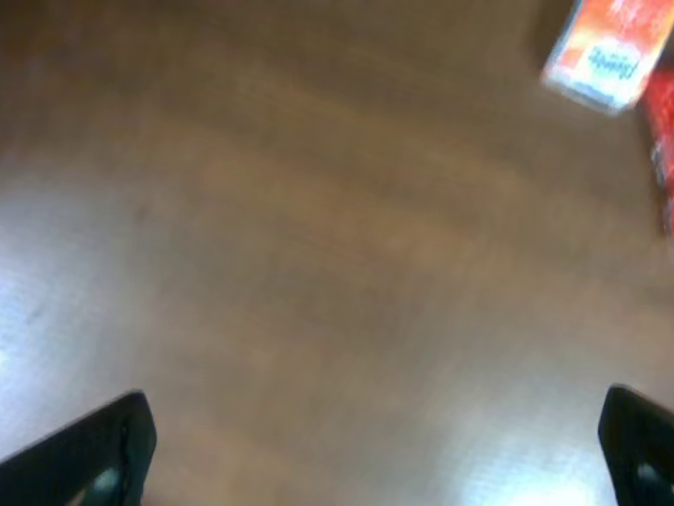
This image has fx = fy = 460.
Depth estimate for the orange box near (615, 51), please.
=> 9.7 in, roughly.
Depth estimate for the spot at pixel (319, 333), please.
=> 11.5 in, roughly.
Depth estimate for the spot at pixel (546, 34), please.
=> 10.7 in, roughly.
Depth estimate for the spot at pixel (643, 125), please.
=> 10.8 in, roughly.
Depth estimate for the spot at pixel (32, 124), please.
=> 11.2 in, roughly.
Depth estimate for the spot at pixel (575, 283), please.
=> 11.2 in, roughly.
